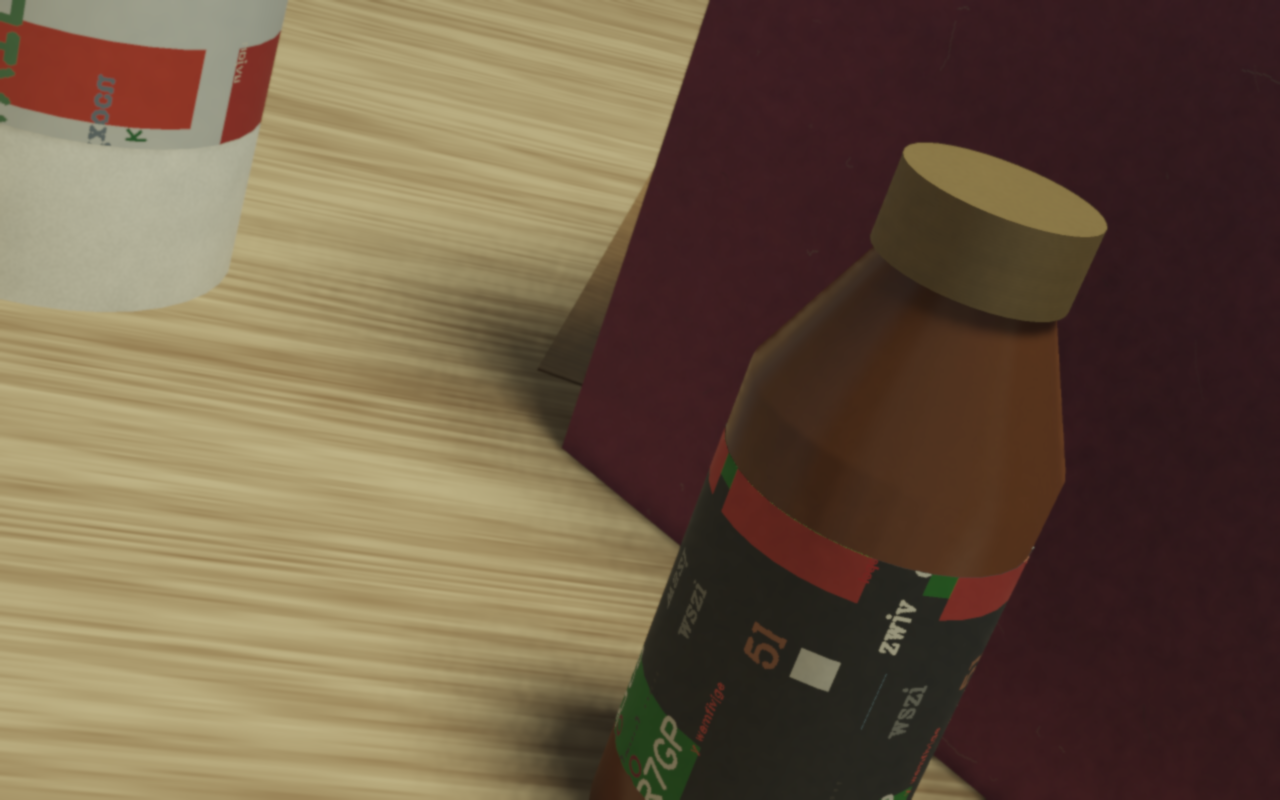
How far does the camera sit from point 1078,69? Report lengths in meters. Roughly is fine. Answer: 0.29 m
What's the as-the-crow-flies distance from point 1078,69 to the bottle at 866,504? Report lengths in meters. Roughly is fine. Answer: 0.10 m
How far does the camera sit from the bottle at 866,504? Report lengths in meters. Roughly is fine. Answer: 0.23 m
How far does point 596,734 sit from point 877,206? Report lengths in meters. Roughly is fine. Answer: 0.11 m
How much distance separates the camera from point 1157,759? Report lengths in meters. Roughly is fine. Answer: 0.29 m
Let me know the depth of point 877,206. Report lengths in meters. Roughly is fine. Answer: 0.32 m
